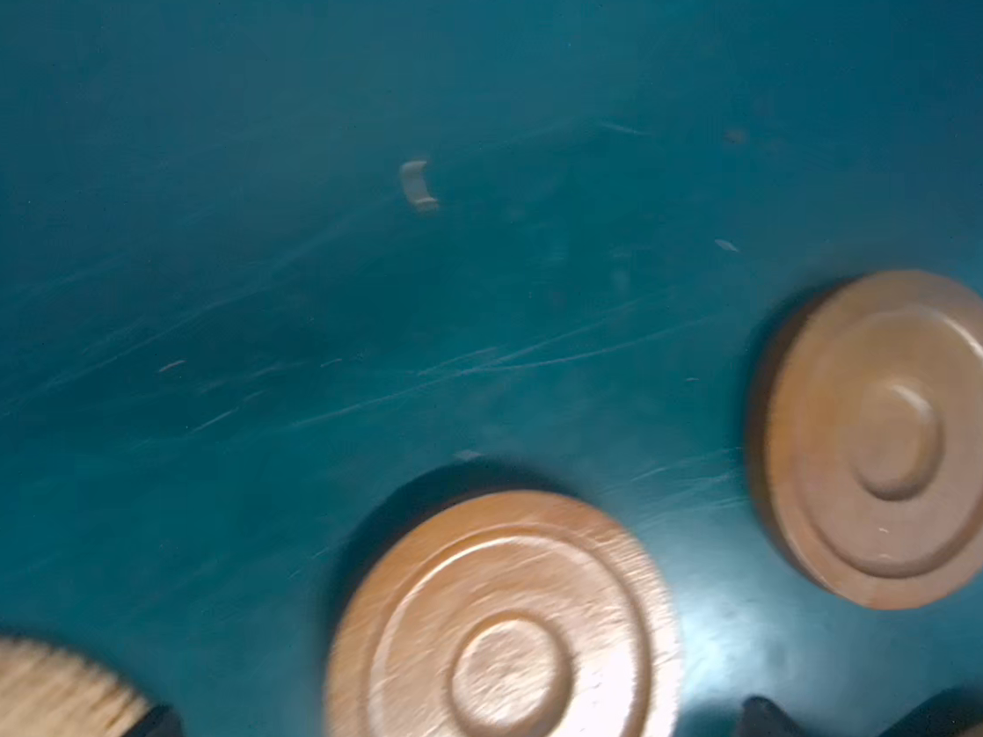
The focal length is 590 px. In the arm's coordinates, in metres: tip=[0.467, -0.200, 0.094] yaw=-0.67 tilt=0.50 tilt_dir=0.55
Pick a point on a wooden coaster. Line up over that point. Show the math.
Wooden coaster: at (502, 675)
Going straight down, the gripper lands at: (402, 580)
Error right in the picture ≈ 0.029 m
Error up in the picture ≈ -0.029 m
Picture right, in the arm's axes = (cos(yaw), sin(yaw)) = (cos(-0.67), sin(-0.67)) = (0.784, -0.621)
Picture up, in the arm's axes = (-sin(yaw), cos(yaw)) = (0.621, 0.784)
Move = error right × picture right + error up × picture up = 0.029 × (0.784, -0.621) + (-0.029) × (0.621, 0.784) = (0.005, -0.041) m
Target = tip + move = (0.467, -0.200) + (0.005, -0.041) = (0.472, -0.241) m
Distance to move = √(0.005² + (-0.041)²) = 0.041 m
Already lined up (within 0.02 m)? 0.041 ≥ 0.02, so no
